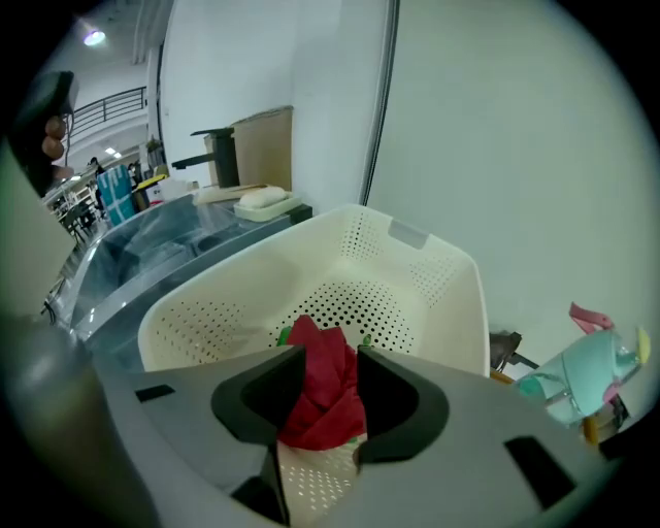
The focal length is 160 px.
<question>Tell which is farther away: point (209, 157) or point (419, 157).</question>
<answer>point (419, 157)</answer>
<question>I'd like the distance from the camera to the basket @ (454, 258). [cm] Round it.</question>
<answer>23 cm</answer>
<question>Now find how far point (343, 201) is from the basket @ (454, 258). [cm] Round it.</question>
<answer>30 cm</answer>
